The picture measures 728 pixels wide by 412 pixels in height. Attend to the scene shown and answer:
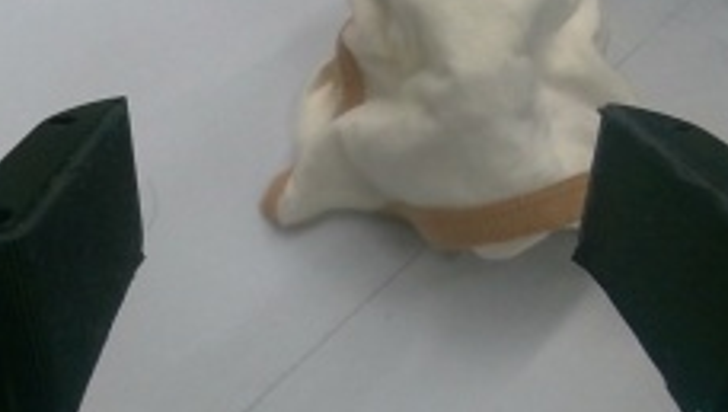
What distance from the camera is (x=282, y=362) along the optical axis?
0.20 meters

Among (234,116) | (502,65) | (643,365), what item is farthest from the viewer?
(234,116)

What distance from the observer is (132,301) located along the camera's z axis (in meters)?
0.21

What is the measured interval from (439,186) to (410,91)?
0.095 feet

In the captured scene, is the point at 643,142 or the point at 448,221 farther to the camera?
the point at 448,221

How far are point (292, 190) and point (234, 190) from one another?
2.5cm

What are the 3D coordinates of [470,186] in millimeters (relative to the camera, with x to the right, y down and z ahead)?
(29, -5, 191)

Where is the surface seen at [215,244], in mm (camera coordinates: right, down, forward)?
(-49, 13, 227)

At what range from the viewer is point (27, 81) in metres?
0.26

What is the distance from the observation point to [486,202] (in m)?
0.19

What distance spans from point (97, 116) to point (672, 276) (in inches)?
3.31

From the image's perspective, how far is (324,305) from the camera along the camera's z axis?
21.8 cm

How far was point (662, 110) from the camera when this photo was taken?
0.29 meters

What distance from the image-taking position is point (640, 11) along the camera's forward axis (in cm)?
33.0

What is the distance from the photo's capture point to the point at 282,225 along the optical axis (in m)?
0.23

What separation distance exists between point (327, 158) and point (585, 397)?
4.18 inches

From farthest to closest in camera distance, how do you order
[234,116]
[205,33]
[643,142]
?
[205,33]
[234,116]
[643,142]

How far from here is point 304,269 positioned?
22.5 centimetres

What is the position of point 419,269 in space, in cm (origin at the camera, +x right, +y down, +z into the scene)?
(1.8, 2.1, 23.1)

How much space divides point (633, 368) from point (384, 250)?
3.35 inches

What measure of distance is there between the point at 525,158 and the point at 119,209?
0.12 metres

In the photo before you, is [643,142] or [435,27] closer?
[643,142]

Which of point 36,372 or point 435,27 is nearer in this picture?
point 36,372
